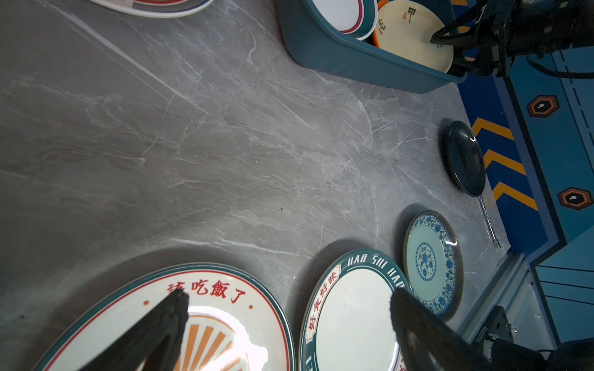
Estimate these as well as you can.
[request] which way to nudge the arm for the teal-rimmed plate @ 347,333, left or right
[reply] right
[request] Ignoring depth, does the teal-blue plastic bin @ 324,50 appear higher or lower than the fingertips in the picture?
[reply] higher
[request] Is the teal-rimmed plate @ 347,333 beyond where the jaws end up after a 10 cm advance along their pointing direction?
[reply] nope
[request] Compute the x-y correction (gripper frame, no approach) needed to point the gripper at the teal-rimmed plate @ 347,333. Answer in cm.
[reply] right by 6.8 cm and down by 16.3 cm
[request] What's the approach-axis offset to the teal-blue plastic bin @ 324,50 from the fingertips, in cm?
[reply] about 21.3 cm
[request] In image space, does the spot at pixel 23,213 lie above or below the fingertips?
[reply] above
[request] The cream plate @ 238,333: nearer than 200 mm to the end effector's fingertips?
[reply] yep
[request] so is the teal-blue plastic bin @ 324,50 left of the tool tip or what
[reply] nope
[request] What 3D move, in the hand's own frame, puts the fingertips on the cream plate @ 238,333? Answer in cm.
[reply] left by 4.4 cm, down by 10.8 cm and forward by 4.8 cm
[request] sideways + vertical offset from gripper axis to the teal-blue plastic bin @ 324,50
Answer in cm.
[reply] right by 4.4 cm and up by 10.7 cm
